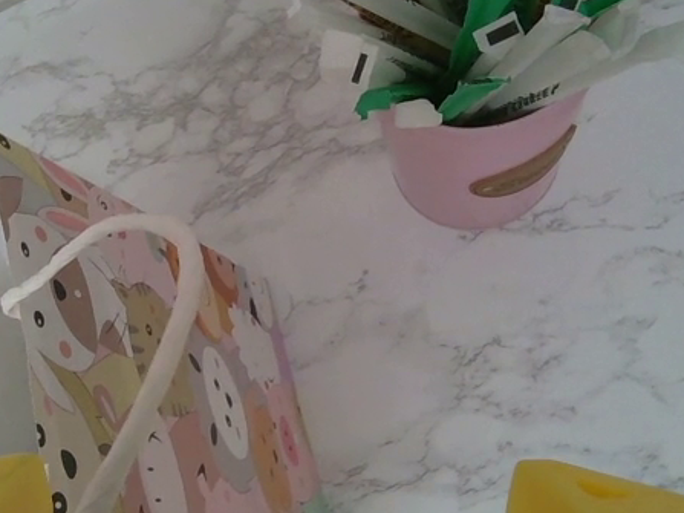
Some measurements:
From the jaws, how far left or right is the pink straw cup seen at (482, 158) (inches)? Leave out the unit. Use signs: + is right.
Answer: 3.6
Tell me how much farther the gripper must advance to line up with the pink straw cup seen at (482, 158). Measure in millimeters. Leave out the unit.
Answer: 196
